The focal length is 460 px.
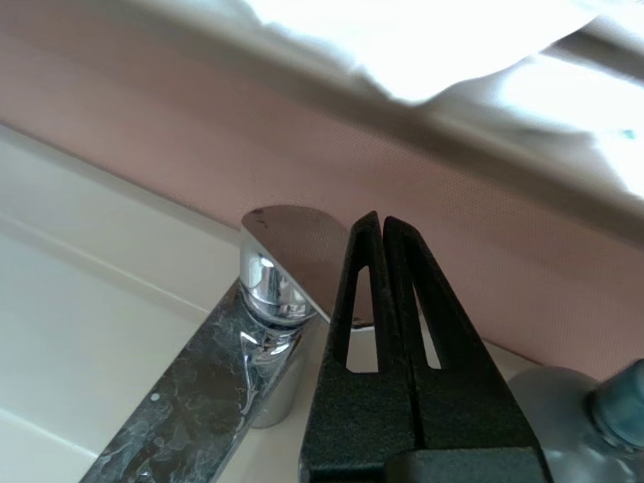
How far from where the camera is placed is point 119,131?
0.275m

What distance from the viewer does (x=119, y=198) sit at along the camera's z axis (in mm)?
290

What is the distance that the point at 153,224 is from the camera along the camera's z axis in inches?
11.50

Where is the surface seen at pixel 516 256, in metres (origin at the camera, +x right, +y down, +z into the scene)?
(0.100, 0.008, 0.226)

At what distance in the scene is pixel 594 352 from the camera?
244 mm

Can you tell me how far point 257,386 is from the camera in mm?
194

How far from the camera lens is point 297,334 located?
216mm

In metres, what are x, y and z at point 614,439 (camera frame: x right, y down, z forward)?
(0.110, 0.074, 0.160)

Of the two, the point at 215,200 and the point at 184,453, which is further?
the point at 215,200

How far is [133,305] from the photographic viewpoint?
312mm

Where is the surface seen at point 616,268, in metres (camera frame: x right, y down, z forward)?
(0.143, 0.013, 0.209)

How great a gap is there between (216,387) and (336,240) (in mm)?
78

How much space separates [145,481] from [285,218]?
0.111 m

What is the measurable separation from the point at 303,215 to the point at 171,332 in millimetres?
156

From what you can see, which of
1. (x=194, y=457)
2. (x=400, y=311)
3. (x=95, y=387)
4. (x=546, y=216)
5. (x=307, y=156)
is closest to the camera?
(x=400, y=311)

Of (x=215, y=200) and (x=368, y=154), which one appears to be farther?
(x=215, y=200)

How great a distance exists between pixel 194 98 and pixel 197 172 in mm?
45

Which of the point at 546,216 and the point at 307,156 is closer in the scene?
the point at 546,216

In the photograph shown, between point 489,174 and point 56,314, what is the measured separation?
27.4 centimetres

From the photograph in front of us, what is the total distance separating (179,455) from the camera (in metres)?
0.166

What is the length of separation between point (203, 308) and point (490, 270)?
190mm

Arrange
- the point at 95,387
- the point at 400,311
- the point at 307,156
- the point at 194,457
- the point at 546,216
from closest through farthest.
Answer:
the point at 400,311 < the point at 194,457 < the point at 546,216 < the point at 307,156 < the point at 95,387

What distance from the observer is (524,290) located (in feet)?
0.778
